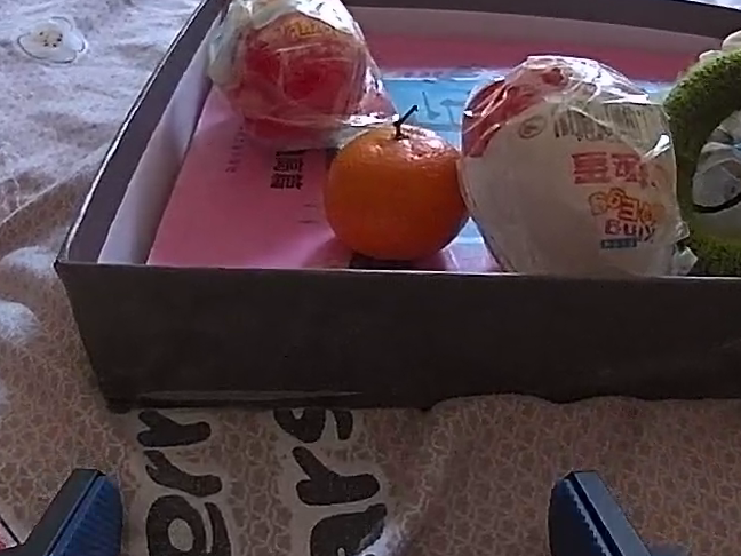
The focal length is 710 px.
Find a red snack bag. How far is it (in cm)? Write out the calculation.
Pixel: (286, 54)
Opposite edges: (227, 97), (361, 32)
Apparent size = sqrt((361 - 227)**2 + (97 - 32)**2) = 149 px
Actual size ~ 4.5 cm
Depth = focal length * actual size / apparent size = 710 * 4.5 / 149 = 21.4 cm
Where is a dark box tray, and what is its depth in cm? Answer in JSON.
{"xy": [368, 338], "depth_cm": 13.8}
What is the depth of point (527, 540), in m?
0.122
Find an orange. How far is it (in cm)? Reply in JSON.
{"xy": [395, 204], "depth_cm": 16.6}
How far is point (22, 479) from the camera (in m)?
0.122
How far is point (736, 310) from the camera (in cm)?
13.3
